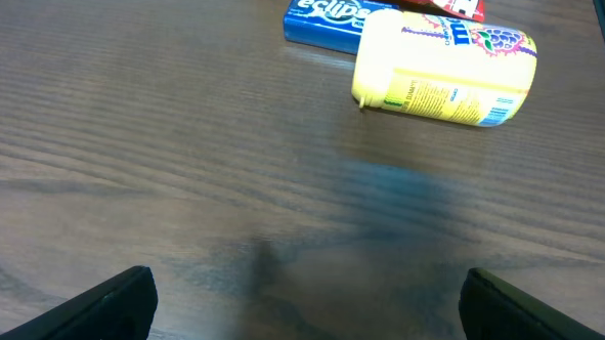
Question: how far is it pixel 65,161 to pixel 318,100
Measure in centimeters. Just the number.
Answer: 16.3

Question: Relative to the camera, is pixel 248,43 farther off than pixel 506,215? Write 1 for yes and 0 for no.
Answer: 1

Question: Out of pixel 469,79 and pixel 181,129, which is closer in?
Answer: pixel 469,79

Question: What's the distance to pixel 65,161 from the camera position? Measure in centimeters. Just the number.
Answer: 20.4

